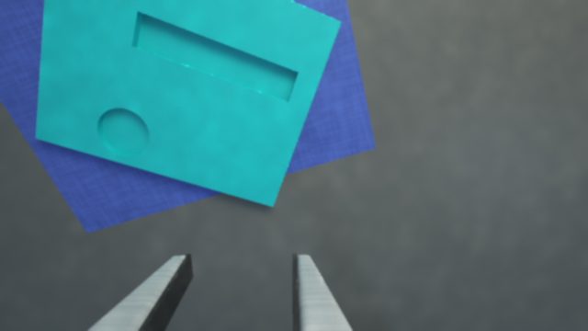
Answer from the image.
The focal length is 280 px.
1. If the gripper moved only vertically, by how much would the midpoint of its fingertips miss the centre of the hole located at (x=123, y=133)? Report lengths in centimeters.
11 centimeters.
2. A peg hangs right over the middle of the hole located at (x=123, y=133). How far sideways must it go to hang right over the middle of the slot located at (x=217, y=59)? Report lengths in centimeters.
10 centimeters.
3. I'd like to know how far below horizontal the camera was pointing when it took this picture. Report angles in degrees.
70°.
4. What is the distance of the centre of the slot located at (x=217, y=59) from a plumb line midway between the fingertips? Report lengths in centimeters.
8 centimeters.
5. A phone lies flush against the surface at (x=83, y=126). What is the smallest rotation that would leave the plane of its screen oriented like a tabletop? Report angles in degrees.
0°.
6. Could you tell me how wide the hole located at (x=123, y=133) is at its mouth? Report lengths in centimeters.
4 centimeters.
